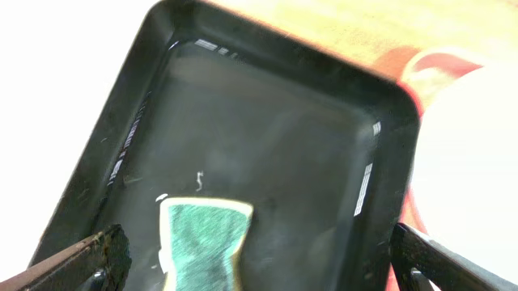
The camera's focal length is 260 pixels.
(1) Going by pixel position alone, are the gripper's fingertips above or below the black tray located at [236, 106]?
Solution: In the image, the gripper's fingertips are below the black tray located at [236, 106].
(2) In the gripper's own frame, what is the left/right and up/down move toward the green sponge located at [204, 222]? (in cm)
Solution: The gripper should go 3.1 centimetres left and 3.5 centimetres down.
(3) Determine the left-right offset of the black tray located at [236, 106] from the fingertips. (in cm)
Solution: That's 1.6 centimetres left.
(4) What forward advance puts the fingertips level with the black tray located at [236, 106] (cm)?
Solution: Around 11.5 centimetres to go.
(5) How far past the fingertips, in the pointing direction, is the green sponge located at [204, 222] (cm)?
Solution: That'd be 4.7 centimetres.
